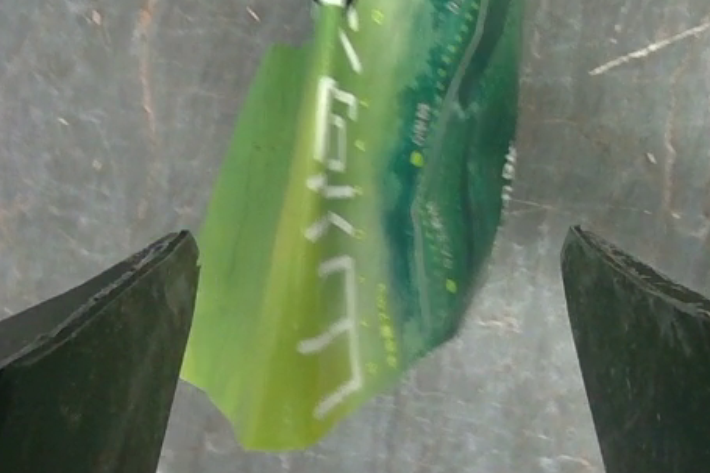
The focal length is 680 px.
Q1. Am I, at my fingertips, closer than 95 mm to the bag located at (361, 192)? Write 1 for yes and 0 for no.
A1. 1

